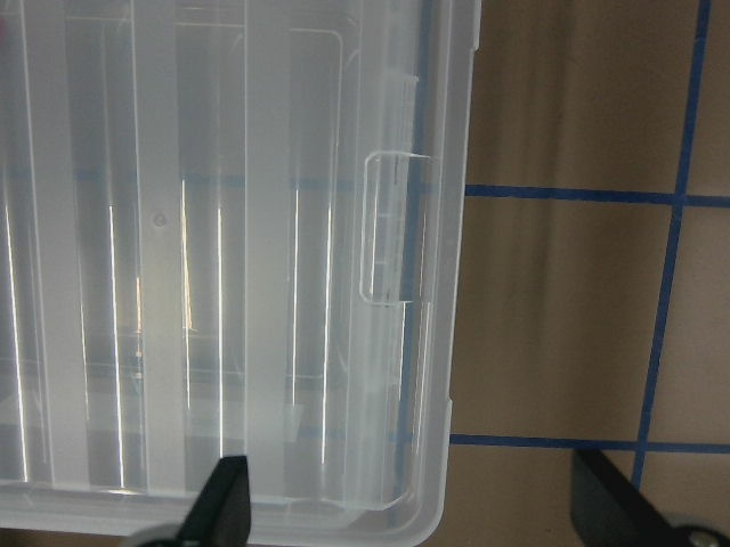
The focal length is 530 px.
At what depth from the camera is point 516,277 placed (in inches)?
19.08

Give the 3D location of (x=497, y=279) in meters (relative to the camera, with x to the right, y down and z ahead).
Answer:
(0.116, 0.009, 0.485)

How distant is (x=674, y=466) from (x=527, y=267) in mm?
253

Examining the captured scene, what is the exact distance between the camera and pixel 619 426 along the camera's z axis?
510 mm

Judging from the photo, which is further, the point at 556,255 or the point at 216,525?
the point at 556,255

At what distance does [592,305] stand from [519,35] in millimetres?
249

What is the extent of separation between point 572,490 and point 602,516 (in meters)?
0.021

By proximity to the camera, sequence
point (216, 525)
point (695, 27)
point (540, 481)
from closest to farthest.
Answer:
1. point (216, 525)
2. point (695, 27)
3. point (540, 481)

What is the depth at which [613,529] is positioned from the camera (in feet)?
0.397

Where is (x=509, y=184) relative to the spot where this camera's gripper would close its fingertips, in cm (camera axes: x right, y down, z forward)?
(11.2, -13.7, 31.0)

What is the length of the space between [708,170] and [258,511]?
0.474m

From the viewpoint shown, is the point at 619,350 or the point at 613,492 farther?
the point at 619,350

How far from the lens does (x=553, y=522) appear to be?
1.731 ft

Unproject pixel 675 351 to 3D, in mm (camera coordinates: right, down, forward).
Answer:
(287, 77, 496)

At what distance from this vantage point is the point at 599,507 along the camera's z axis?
0.419 ft

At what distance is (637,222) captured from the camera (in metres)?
0.475

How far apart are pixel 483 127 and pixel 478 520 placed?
38.2 centimetres

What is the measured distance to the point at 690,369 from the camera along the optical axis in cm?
49.9

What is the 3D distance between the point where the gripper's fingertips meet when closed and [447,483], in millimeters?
398

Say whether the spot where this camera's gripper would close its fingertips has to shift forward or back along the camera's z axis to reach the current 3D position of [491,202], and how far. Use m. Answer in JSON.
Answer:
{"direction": "forward", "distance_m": 0.313}

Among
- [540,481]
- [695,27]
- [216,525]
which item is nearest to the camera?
[216,525]

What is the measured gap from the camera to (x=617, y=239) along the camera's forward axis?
0.478 m

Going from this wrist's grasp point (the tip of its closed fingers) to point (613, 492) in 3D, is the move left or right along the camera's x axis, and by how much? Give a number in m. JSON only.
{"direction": "right", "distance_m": 0.045}

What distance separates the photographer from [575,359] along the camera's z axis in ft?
1.634

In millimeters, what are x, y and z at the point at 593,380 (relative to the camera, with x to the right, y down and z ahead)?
(211, 105, 501)

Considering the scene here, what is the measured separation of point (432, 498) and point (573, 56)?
0.374 metres

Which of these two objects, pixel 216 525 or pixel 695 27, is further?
pixel 695 27
